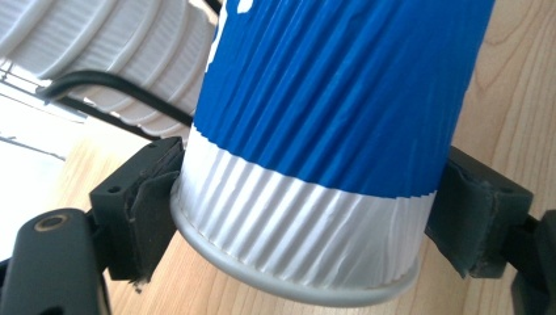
Q1. Given the spot at pixel x=387, y=268 and the spot at pixel x=555, y=154, return the one closer to the camera.
A1. the spot at pixel x=387, y=268

Q2. The spot at pixel x=83, y=59 nearer to the lens than the spot at pixel x=315, y=58?
A2. no

Q3. Straight-line distance, the spot at pixel x=387, y=268 to the spot at pixel x=83, y=59?
A3. approx. 13.1 centimeters

